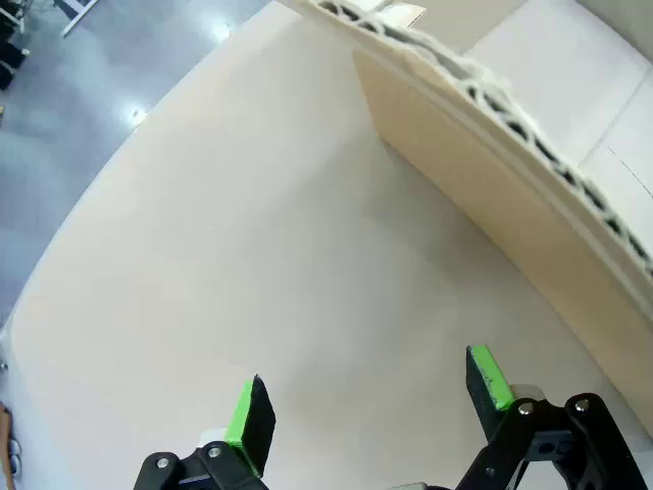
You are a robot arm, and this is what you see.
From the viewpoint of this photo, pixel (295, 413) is 247 mm away.
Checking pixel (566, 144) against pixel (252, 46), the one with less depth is pixel (566, 144).
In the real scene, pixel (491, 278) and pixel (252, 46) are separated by 279 mm, point to point.
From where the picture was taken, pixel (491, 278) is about 229 mm away.
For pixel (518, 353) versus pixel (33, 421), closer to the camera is pixel (518, 353).
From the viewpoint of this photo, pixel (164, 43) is 1516 mm away.
